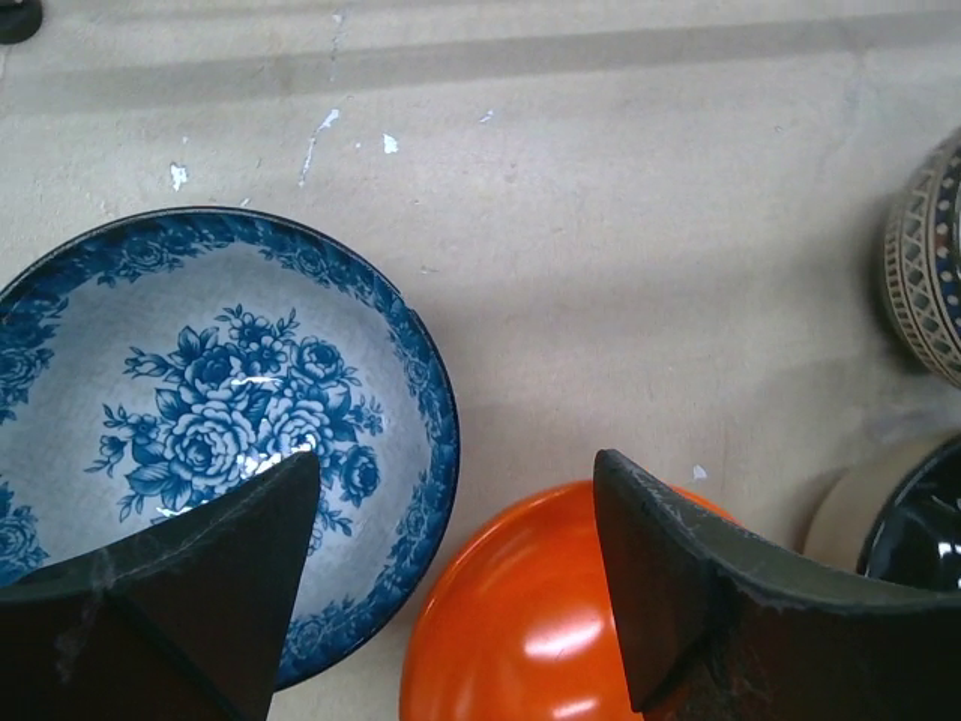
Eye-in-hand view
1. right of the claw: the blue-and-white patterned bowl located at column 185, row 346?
Nope.
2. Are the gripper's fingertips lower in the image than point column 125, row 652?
Nope.
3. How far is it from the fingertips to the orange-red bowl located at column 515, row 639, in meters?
About 0.068 meters.
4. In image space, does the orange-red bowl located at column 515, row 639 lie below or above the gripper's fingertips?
Below.
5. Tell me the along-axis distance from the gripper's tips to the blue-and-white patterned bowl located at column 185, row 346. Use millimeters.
About 39 millimeters.
